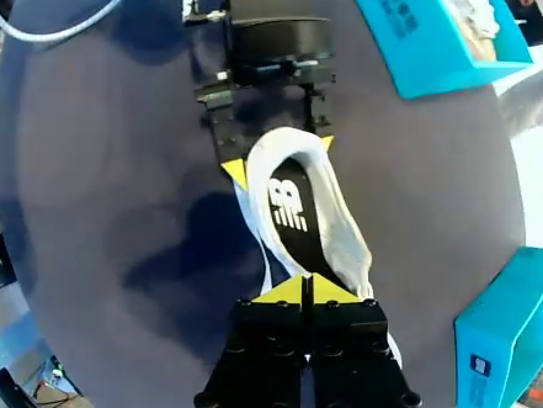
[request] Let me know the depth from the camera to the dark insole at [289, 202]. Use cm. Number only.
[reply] 26.1
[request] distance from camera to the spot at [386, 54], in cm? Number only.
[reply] 31.5
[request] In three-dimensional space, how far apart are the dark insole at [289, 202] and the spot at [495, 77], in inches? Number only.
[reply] 17.1
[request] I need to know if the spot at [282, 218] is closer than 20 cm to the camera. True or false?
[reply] false
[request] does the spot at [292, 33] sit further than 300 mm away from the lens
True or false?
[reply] false
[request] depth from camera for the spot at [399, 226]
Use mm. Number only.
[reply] 331
